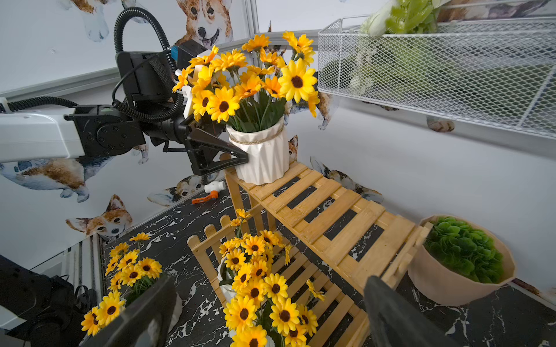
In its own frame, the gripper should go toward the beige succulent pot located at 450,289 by 32.2 centimetres right and 23.7 centimetres down.
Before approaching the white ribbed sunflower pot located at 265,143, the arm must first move 0.8 centimetres left and 0.7 centimetres up.
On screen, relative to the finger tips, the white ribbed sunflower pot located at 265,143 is higher.
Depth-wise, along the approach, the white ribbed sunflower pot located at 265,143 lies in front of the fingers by 18.7 centimetres.
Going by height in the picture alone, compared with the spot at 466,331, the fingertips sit higher.
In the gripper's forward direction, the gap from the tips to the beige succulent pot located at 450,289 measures 16.5 centimetres.
